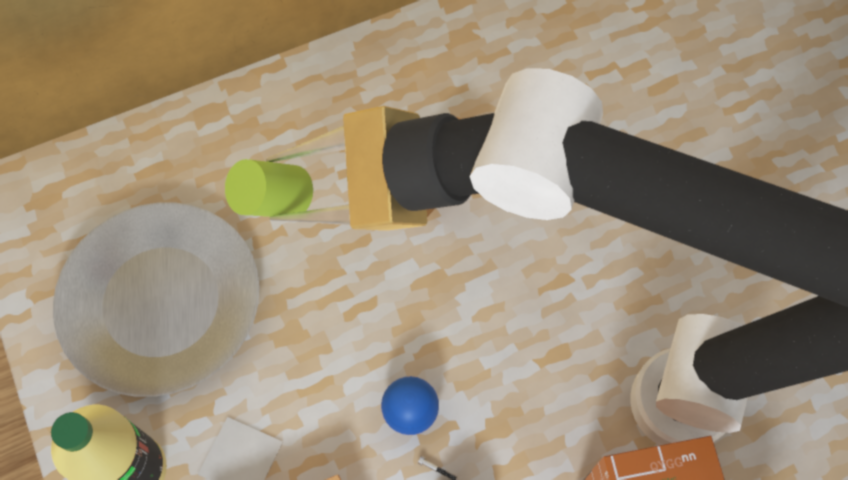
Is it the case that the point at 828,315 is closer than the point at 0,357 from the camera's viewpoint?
Yes

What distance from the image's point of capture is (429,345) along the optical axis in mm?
1025

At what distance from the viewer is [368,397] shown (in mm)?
1005

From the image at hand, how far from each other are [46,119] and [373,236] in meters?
0.38

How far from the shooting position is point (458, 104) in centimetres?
113.3

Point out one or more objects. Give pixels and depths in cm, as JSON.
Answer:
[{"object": "ball", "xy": [410, 405], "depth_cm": 94.4}, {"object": "bolt", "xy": [435, 468], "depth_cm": 97.0}]

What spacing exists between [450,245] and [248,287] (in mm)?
217

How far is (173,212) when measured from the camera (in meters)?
1.06

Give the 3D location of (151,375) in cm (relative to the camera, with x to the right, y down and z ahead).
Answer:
(-27.3, 13.6, 100.2)

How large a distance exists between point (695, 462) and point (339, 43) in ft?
2.08

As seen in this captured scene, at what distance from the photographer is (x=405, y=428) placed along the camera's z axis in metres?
0.95

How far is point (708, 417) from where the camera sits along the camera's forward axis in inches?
34.36

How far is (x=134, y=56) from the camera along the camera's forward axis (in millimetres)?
1054

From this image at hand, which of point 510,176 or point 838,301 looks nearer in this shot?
point 838,301

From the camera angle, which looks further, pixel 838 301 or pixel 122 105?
pixel 122 105

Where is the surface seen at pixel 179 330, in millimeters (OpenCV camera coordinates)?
(-252, 93, 1029)

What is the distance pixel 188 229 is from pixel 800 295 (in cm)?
64.8

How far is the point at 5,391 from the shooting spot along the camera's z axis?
5.335ft
